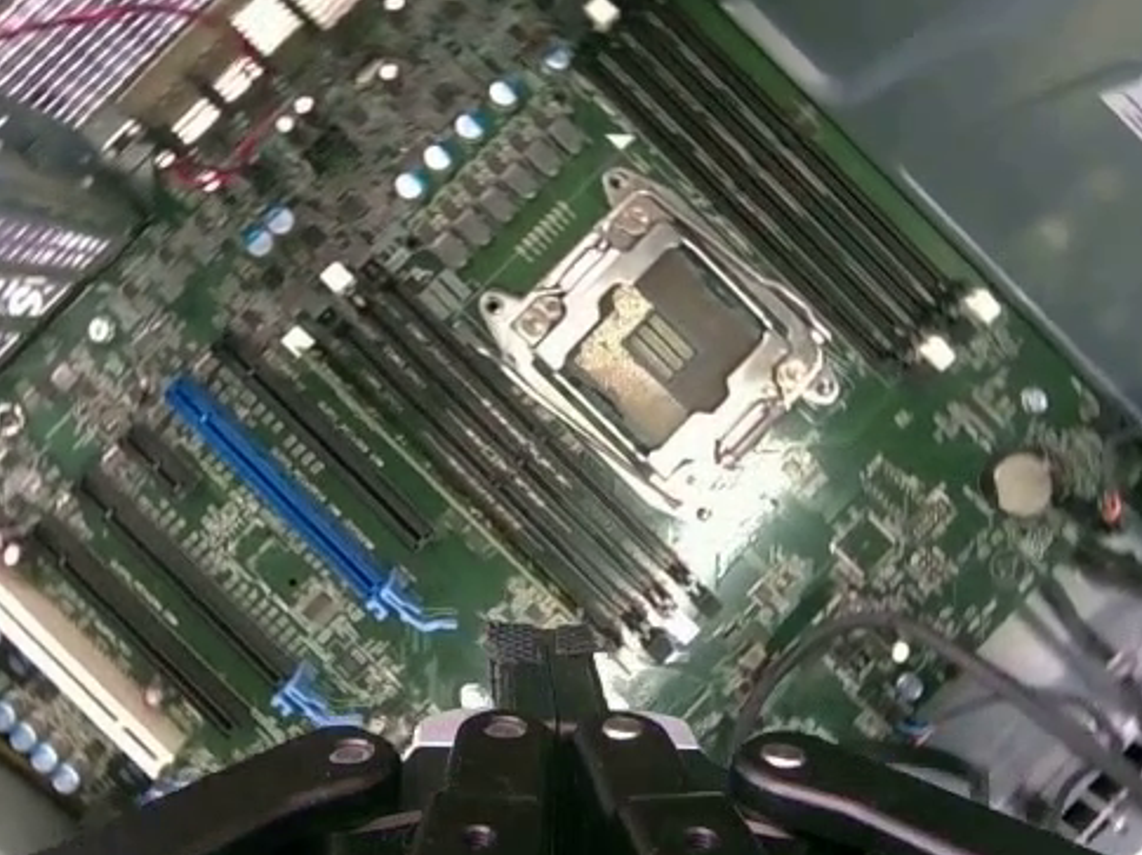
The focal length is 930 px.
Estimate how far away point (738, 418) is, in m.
0.295
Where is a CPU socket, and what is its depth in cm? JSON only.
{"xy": [653, 337], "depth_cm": 29.7}
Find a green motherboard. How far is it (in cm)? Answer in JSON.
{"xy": [271, 465], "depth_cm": 28.9}
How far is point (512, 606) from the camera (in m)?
0.295
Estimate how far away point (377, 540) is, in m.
0.294
